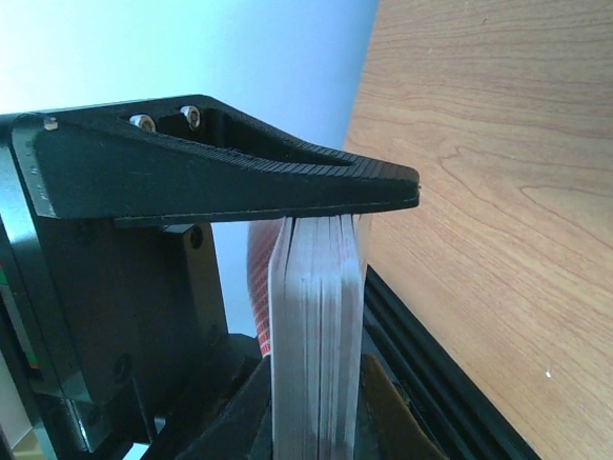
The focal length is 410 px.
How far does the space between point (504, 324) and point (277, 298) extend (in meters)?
0.218

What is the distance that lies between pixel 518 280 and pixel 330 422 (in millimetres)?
200

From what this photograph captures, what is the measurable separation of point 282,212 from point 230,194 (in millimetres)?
11

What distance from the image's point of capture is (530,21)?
0.787 feet

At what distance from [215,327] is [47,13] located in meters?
0.415

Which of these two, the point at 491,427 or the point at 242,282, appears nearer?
the point at 491,427

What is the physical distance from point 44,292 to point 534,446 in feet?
0.776

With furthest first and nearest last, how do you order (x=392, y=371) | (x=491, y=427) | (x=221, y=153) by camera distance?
(x=392, y=371), (x=491, y=427), (x=221, y=153)

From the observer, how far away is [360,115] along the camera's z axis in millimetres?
462

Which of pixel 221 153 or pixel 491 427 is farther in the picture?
pixel 491 427

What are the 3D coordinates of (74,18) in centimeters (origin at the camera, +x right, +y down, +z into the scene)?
(-23.2, -21.1, 41.5)

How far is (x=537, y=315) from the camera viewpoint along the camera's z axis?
217 millimetres

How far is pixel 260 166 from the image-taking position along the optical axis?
86 mm

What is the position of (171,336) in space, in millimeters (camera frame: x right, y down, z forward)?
(-45, 36, 139)

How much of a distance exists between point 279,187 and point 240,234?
475 mm

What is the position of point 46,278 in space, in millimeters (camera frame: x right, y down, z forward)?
(-56, 10, 89)

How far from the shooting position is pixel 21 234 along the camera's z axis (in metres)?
0.086

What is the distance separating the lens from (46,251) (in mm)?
88

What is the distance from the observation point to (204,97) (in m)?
0.125

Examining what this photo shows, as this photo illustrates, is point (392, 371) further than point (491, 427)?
Yes

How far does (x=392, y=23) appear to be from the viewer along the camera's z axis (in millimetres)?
409

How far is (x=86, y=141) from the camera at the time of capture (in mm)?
79

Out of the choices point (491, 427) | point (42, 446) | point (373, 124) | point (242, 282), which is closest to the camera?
point (42, 446)
